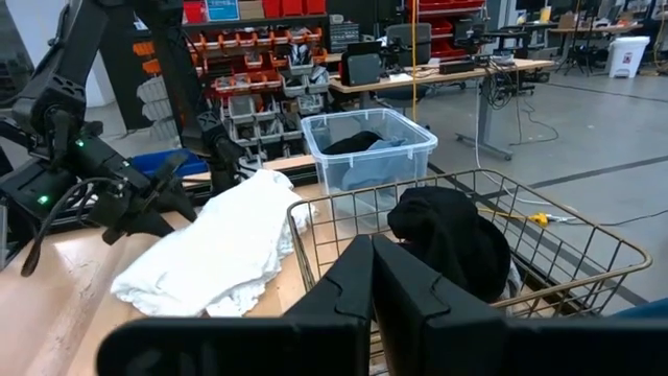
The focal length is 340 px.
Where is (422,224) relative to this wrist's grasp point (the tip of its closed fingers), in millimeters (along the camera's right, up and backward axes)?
(73, -14, -217)

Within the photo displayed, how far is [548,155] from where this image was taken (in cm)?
291.2

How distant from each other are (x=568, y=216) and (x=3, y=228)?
8.085 ft

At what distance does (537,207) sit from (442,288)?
2.459m

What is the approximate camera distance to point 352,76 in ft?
7.336

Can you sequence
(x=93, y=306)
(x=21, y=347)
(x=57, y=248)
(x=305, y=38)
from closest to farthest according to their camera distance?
(x=21, y=347)
(x=93, y=306)
(x=57, y=248)
(x=305, y=38)

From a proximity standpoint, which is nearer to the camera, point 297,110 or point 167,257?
point 167,257

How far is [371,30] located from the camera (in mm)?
4874

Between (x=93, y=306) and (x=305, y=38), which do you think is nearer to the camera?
(x=93, y=306)

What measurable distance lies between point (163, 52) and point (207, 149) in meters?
0.177

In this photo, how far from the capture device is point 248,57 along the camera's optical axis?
2.137 m

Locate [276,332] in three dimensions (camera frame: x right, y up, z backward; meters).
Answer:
(-0.006, -0.015, -0.035)

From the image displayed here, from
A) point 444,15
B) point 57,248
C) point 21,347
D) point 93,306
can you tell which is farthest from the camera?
point 444,15

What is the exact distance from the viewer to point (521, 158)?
289.2 cm

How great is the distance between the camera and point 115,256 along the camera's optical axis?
0.553m

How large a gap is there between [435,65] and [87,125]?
2741 millimetres

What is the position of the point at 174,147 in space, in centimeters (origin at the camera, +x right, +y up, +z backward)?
(-125.1, 32.8, -261.9)

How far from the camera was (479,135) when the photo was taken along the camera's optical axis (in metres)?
3.034

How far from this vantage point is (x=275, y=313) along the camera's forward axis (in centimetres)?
41.4

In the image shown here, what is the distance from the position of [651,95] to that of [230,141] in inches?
224.54

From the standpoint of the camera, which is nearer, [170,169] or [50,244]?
[170,169]

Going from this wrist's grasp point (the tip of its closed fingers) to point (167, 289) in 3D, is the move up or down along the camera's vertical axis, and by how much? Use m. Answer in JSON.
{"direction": "down", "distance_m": 0.111}

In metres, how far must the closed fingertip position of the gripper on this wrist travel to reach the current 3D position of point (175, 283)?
0.413

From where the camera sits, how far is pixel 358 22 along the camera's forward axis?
4787mm

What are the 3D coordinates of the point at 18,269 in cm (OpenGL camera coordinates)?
(-51.0, -12.8, -53.8)

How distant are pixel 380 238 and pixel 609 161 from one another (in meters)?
3.419

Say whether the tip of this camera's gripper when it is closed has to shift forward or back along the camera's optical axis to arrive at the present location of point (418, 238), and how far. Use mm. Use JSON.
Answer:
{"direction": "forward", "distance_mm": 222}
